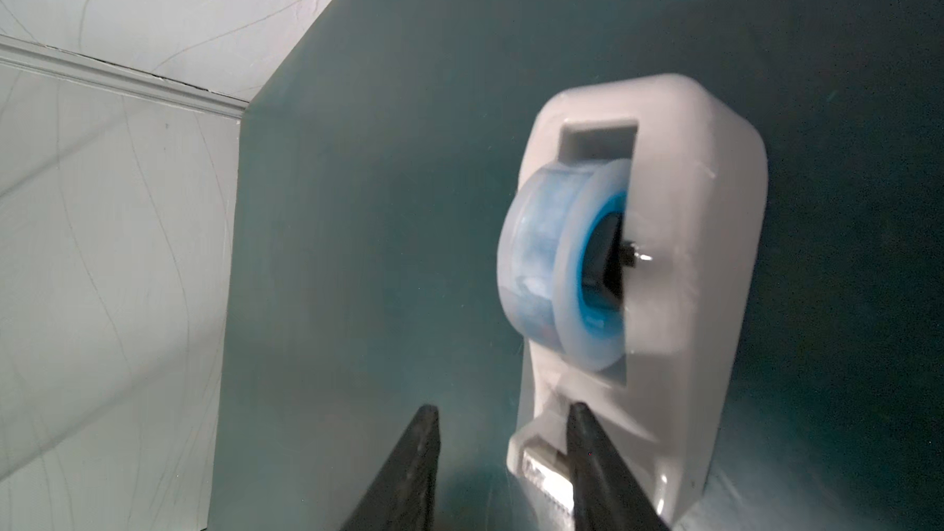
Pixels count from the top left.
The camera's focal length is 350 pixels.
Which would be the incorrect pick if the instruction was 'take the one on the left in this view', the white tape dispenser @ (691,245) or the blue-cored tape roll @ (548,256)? the white tape dispenser
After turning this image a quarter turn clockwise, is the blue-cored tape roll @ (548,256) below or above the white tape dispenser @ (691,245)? above
